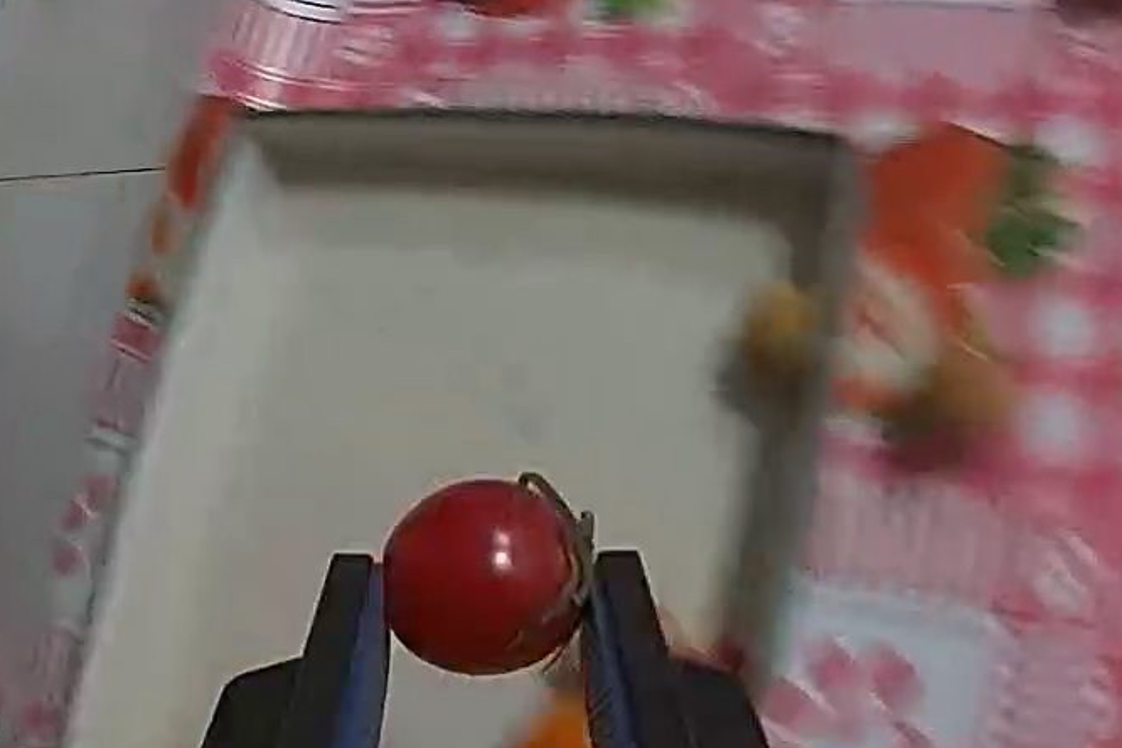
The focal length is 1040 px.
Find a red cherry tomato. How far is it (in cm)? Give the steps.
Location: (479, 565)
Edges: (477, 479), (485, 674)
Apparent size = √((485 - 477)² + (674 - 479)²) = 195 px
Actual size ≈ 2.3 cm
Depth = focal length × actual size / apparent size = 1040 × 2.3 / 195 = 12.3 cm
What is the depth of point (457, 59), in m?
0.356
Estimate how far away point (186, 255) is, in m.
0.339
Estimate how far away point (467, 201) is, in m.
0.329
